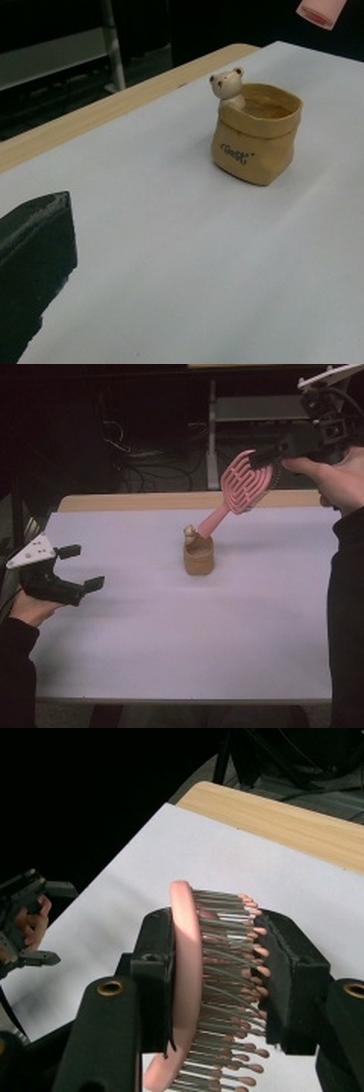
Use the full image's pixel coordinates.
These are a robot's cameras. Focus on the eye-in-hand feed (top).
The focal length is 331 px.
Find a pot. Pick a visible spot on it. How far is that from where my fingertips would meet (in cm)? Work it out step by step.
Where the fingertips would meet: at (234, 203), depth ≈ 11.4 cm
Pot: at (257, 140), depth ≈ 29.8 cm
Forward = object depth - fingertip depth = 29.8 - 11.4 = 18.4 cm
Right of the fingertips ≈ 3.6 cm
Down from the fingertips ≈ -4.5 cm
Total distance = √(forward² + right² + down²) = √(18.4² + 3.6² + (-4.5)²) = 19.3 cm
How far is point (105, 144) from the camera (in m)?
0.391
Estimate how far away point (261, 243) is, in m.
0.280
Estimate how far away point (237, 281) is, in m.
0.252
